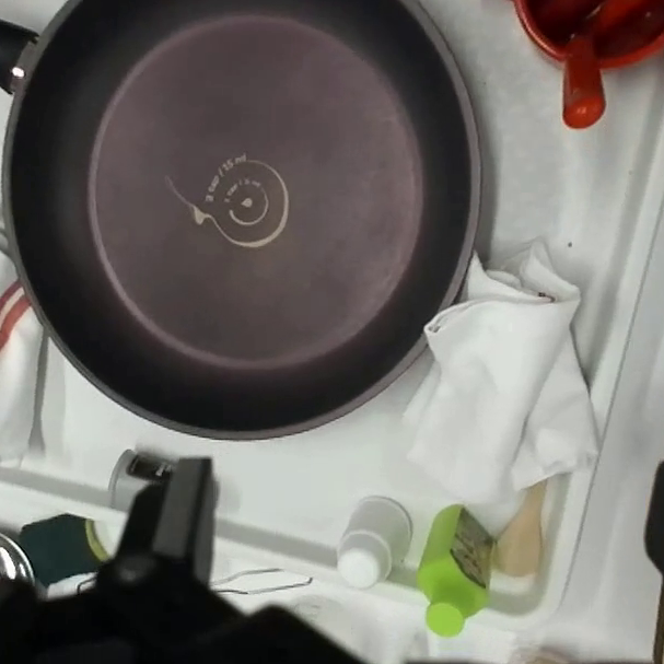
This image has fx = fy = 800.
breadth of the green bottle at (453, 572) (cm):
4.7
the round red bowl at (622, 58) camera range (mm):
424
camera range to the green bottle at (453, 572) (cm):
48.7
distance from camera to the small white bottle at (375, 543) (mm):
524
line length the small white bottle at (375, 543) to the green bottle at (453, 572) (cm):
5.7
